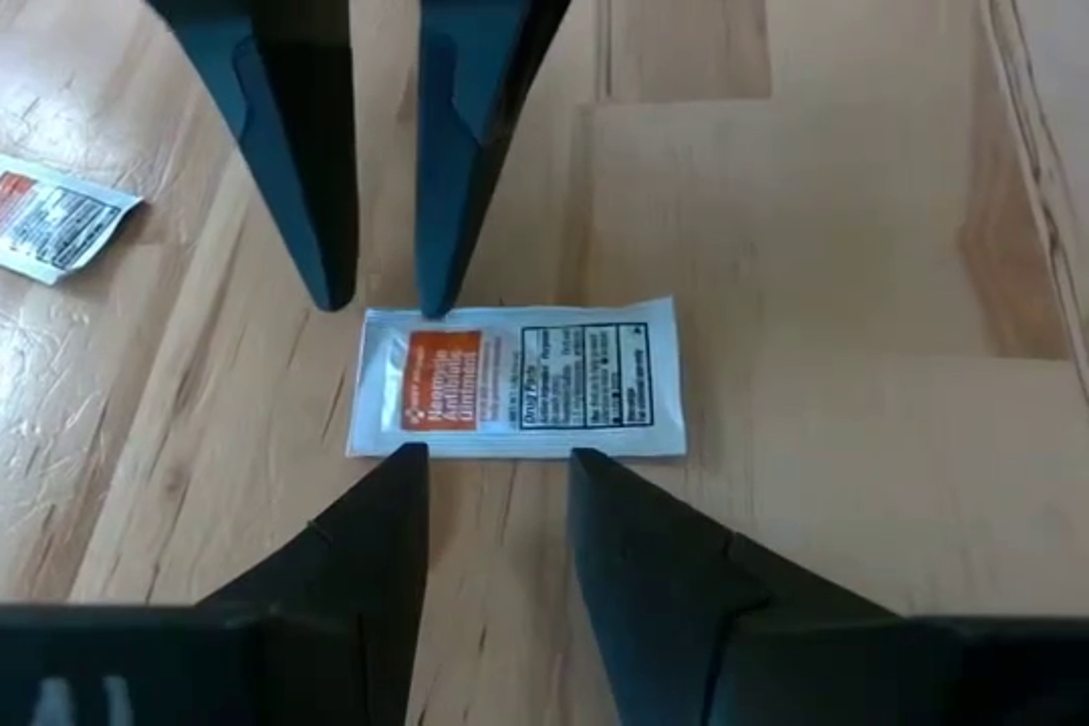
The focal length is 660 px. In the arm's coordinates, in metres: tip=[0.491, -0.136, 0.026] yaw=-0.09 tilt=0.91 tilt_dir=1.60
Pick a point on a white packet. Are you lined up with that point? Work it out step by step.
White packet: pixel (497, 382)
Where the gripper would land, going straight down: (517, 510)
Offset right in the picture ≈ -0.002 m
Offset up in the picture ≈ 0.025 m
Picture right, in the arm's axes = (cos(yaw), sin(yaw)) = (cos(-0.09), sin(-0.09)) = (0.996, -0.090)
Picture up, in the arm's axes = (-sin(yaw), cos(yaw)) = (0.090, 0.996)
Move = offset right × picture right + offset up × picture up = -0.002 × (0.996, -0.090) + 0.025 × (0.090, 0.996) = (0.000, 0.025) m
Goal = tip + move = (0.491, -0.136) + (0.000, 0.025) = (0.491, -0.111) m
Distance to move = √(0.000² + 0.025²) = 0.025 m
Lined up (within 0.02 m)? 0.025 ≥ 0.02, so no
